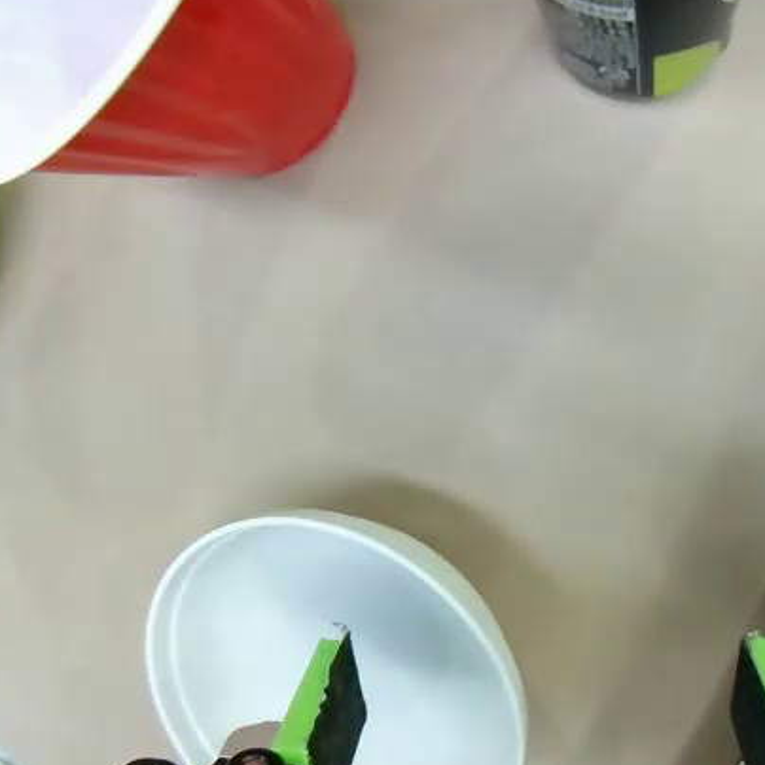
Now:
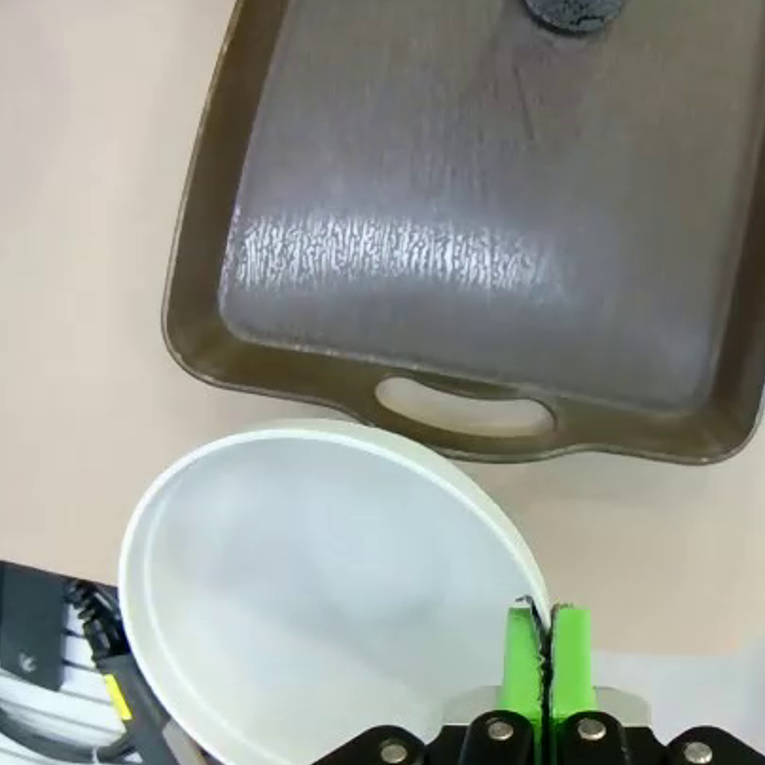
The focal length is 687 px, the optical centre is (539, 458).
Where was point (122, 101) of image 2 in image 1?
[641, 396]
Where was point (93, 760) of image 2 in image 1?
out of view
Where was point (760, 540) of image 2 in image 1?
out of view
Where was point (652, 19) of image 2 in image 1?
out of view
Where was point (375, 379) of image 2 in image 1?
out of view
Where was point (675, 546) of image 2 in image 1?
out of view
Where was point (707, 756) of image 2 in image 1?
on the gripper
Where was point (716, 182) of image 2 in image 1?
out of view
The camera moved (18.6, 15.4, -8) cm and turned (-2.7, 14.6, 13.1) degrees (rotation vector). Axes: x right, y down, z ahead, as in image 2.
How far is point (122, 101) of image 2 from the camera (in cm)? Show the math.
Same point in image 1: (641, 396)
Lens distortion: too large to triangulate
Estimated depth ~ 26.8 cm
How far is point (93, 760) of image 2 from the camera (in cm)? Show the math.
Same point in image 1: out of view, so can't triangulate
Estimated depth ~ 49.9 cm
